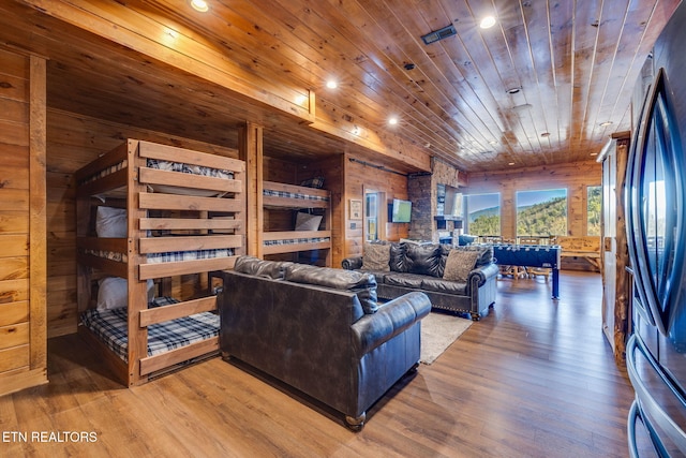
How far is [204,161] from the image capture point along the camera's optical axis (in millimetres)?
2861

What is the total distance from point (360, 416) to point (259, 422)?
661mm

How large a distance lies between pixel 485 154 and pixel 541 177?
9.64 ft

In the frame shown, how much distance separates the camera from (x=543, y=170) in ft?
28.6

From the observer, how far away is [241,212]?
127 inches

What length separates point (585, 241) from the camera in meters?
7.88

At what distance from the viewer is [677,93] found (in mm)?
680

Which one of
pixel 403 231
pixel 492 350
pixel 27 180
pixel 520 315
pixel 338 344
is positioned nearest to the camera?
pixel 338 344

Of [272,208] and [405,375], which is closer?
[405,375]

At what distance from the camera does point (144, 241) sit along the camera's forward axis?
2.46 meters

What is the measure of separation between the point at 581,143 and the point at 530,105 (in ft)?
10.6

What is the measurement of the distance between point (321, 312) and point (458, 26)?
8.30 ft

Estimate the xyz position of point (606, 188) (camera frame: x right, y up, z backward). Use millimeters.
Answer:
(2784, 431, -3150)

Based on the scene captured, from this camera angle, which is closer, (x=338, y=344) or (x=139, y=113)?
(x=338, y=344)

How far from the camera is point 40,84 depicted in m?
2.39

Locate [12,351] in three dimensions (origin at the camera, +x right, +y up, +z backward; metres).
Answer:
(-2.53, -0.93, -2.28)

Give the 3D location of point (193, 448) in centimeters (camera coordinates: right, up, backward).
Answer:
(-86, -126, -171)

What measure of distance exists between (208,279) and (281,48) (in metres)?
3.31

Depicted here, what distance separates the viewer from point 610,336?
3.05 meters

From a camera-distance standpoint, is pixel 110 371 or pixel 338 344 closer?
pixel 338 344

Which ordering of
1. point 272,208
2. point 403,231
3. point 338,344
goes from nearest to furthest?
point 338,344 → point 272,208 → point 403,231

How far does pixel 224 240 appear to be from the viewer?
3037 mm

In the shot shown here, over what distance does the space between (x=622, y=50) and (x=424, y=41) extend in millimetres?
1963
